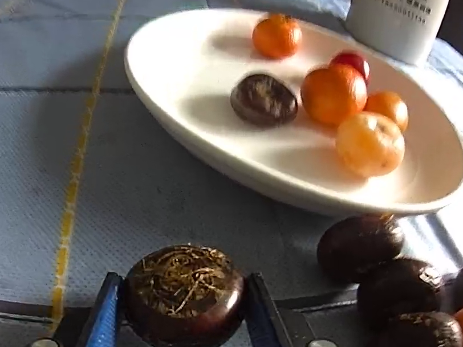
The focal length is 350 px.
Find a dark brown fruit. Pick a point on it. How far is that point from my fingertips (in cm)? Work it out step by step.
Where the fingertips would meet: pixel (182, 288), depth: about 13.1 cm
Dark brown fruit: pixel (182, 293), depth: about 10.4 cm
Ahead = object depth - fingertip depth = 10.4 - 13.1 = -2.7 cm
Right of the fingertips: about 0.0 cm
Down from the fingertips: about -0.6 cm
Total distance = sqrt(ahead^2 + right^2 + down^2) = sqrt((-2.7)^2 + 0.0^2 + (-0.6)^2) = 2.8 cm
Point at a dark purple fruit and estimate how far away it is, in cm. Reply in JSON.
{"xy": [401, 285], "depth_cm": 11.7}
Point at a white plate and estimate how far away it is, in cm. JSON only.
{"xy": [186, 58], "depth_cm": 26.5}
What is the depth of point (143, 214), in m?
0.172
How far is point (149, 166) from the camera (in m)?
0.195
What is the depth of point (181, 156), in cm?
20.4
